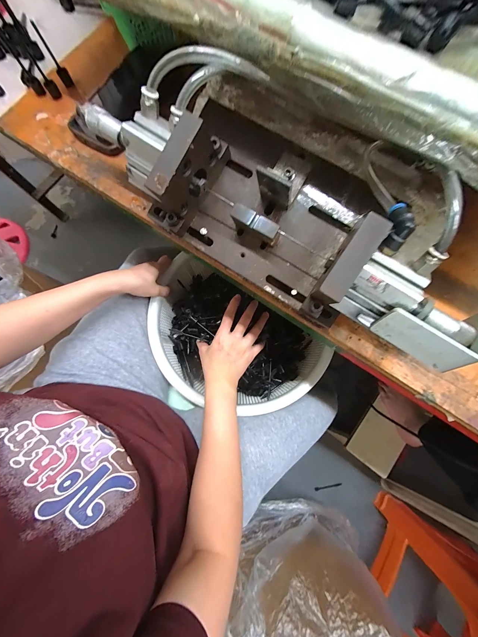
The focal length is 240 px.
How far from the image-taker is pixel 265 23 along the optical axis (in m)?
0.180

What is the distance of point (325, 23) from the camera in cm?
17.5

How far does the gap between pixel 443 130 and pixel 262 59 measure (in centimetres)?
14.6

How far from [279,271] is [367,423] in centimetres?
73.8

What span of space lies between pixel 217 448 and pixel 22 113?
0.536 m

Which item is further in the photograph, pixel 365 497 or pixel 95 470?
pixel 365 497

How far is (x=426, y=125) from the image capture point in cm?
17.1

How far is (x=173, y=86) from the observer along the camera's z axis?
213 mm

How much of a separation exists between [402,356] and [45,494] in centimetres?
35.7

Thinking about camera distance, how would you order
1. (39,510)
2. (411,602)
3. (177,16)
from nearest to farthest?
(39,510) → (177,16) → (411,602)

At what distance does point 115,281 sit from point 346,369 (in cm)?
89.5

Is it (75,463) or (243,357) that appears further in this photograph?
(243,357)

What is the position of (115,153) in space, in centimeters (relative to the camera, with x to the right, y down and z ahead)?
(-16.3, -21.8, 32.7)

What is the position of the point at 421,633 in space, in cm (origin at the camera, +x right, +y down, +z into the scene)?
(64.0, 110.2, 80.4)

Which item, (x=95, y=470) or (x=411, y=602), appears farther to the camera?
(x=411, y=602)

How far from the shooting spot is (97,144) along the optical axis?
33.1 centimetres

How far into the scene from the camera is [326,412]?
0.469 meters

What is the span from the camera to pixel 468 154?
0.558 feet

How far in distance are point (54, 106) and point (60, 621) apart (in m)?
0.541

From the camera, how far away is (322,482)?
0.897 m

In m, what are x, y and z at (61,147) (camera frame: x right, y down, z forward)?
(-0.238, -0.230, 0.335)

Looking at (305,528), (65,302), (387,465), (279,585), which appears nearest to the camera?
(65,302)

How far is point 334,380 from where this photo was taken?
3.193ft
